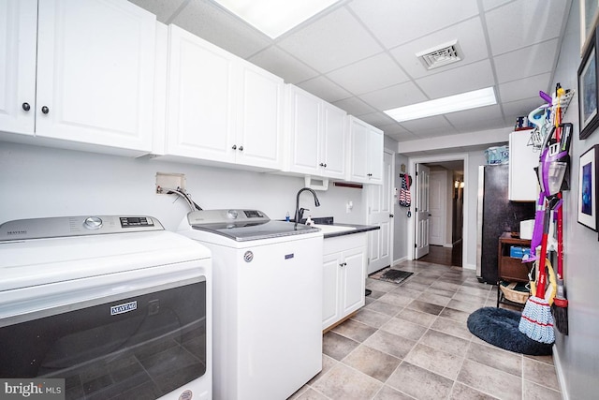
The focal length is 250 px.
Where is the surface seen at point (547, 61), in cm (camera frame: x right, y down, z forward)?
(206, -115, 211)

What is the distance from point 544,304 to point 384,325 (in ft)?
4.33

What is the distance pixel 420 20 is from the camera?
1.68m

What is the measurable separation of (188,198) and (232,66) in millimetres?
979

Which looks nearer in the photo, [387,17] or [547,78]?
[387,17]

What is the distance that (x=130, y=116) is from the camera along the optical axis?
1.33 meters

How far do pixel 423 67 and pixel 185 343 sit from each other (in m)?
2.69

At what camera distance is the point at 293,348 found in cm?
157

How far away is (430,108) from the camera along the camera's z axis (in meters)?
3.31

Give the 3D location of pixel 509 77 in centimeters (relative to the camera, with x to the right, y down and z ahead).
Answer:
(200, -117, 242)

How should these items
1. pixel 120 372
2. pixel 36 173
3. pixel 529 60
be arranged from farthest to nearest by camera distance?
1. pixel 529 60
2. pixel 36 173
3. pixel 120 372

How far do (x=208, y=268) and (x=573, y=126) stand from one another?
2.11 metres

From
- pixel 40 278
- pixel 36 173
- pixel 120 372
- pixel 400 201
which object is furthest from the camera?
pixel 400 201

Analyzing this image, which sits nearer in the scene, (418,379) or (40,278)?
(40,278)

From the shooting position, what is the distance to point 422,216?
5754 mm

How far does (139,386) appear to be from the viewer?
0.98m

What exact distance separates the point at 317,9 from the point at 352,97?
1.45 meters

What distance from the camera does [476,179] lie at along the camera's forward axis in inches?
185

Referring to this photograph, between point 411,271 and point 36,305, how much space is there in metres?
4.73

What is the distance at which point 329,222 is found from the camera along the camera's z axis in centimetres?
331

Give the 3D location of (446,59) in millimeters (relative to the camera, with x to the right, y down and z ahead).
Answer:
(1239, -1180, 2137)

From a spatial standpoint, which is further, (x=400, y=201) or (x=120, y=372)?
(x=400, y=201)

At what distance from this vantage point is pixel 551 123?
1.71 meters
